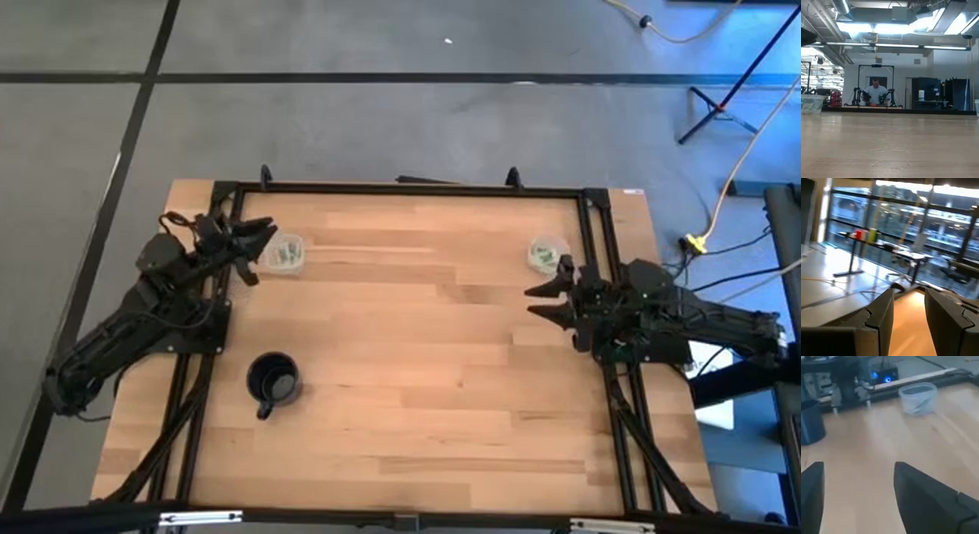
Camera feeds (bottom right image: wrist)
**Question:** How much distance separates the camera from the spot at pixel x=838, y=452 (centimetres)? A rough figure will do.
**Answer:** 53 cm, roughly.

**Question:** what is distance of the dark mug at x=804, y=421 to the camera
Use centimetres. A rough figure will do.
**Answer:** About 55 cm from the camera.

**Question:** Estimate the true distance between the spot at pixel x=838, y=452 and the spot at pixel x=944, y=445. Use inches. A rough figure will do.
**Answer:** 9 in

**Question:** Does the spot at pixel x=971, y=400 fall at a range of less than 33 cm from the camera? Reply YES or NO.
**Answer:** NO

